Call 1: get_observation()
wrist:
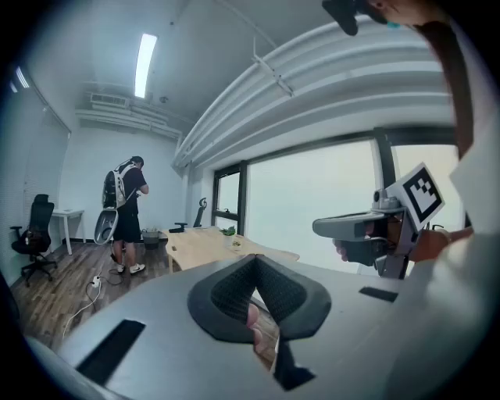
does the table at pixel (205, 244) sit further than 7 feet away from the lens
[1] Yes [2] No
2
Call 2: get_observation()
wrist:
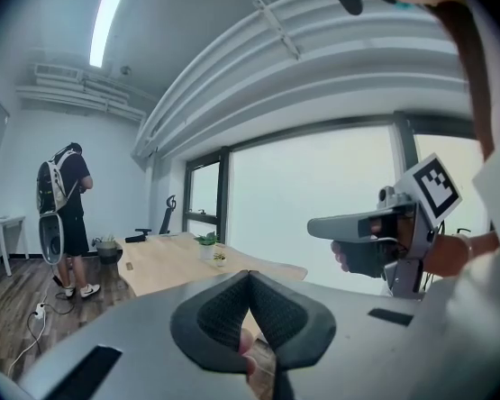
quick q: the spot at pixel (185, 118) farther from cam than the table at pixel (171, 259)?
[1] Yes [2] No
1
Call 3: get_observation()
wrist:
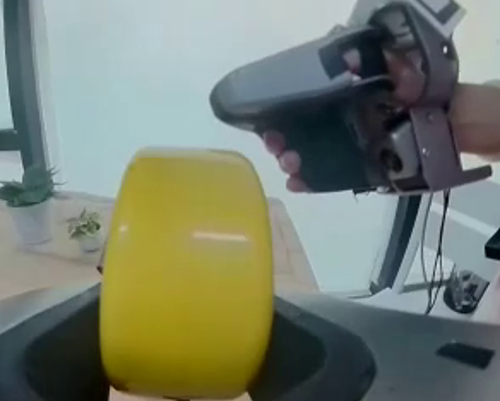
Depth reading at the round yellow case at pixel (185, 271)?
0.2 feet
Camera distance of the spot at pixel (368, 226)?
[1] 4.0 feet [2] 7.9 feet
1
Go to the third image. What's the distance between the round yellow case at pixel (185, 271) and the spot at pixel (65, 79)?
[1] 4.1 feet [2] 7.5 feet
1
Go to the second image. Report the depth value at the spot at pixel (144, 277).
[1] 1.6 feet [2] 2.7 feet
1
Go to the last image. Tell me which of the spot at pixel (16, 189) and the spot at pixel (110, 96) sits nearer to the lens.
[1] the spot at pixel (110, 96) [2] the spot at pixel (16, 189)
2
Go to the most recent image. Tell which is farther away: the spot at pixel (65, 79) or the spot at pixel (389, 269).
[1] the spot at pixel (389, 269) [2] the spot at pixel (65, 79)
1
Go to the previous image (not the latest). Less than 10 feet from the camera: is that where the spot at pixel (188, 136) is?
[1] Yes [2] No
1
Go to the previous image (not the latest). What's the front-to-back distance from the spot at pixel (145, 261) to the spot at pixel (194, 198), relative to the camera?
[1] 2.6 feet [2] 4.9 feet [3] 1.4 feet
2
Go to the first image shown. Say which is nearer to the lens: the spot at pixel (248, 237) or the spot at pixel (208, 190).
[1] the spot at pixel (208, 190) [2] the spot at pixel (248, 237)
2
